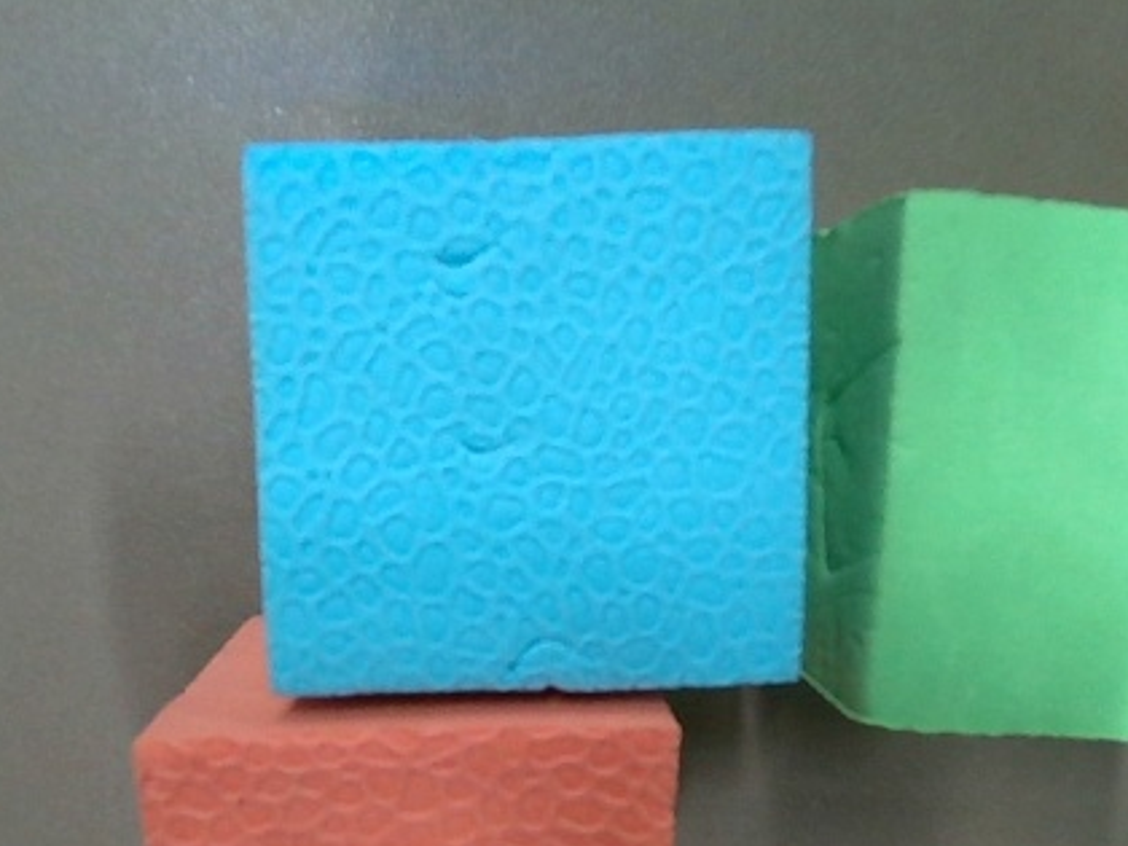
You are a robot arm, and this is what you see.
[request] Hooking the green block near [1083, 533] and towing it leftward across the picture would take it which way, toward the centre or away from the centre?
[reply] toward the centre
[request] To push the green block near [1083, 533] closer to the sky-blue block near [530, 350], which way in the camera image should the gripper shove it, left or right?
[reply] left
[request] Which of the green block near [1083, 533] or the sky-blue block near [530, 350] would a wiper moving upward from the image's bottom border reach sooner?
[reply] the green block
